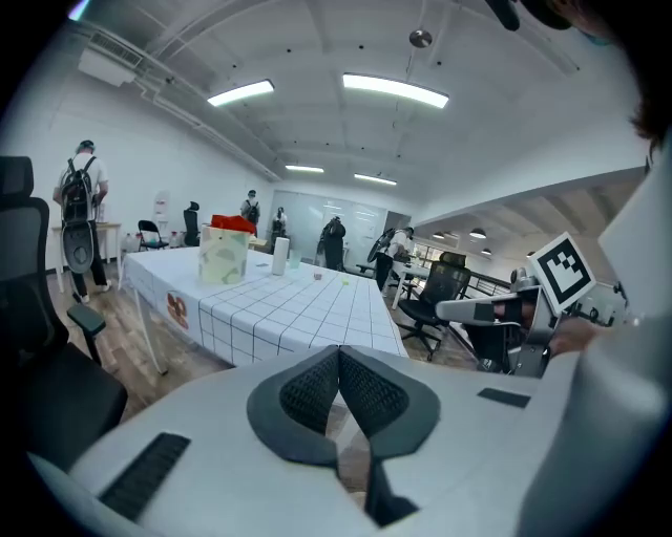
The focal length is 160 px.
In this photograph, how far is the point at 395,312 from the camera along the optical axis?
255.3 centimetres

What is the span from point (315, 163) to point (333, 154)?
105.1cm

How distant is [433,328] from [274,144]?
257.48 inches

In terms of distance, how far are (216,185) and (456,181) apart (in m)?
5.867

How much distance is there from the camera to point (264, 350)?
0.325m

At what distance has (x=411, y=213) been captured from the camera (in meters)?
5.117

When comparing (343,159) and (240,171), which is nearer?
(240,171)

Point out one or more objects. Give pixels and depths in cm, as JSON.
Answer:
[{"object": "container", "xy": [223, 252], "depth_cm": 45.6}]

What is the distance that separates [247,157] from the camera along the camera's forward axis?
11.676 feet

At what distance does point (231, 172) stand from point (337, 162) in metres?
3.412

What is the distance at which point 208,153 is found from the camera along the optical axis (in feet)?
8.825

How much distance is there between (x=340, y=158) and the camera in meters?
4.678

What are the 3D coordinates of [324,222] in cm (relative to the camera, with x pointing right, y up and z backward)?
(-44.6, 159.8, -556.0)

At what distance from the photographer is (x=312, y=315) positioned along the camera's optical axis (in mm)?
437

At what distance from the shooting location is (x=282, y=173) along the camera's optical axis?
5.523 meters

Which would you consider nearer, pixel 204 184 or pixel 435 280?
pixel 435 280

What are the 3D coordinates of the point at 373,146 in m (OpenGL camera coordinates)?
(1.004, 3.403, -3.767)

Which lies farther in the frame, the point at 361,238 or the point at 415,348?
the point at 361,238
